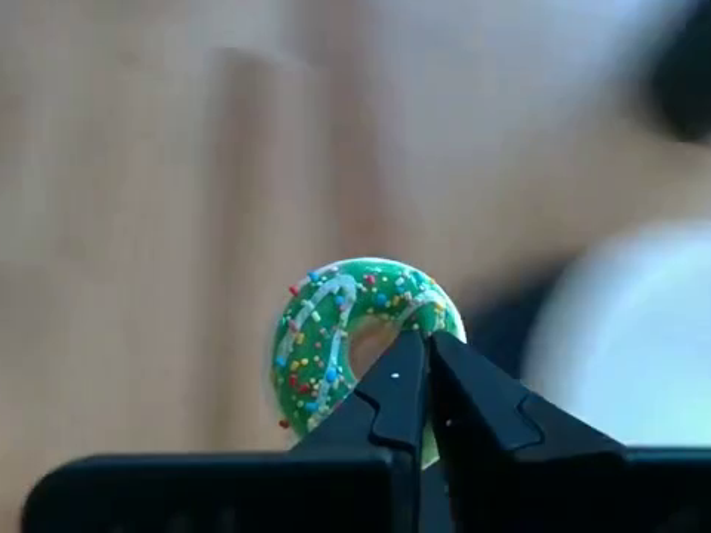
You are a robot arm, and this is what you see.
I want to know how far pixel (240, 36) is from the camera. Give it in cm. 24.7
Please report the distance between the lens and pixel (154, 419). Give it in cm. 19.4
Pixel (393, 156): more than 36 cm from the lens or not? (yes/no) No
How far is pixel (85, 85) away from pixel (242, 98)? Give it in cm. 7.2
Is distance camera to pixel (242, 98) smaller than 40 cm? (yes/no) Yes
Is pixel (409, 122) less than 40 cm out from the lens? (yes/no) Yes
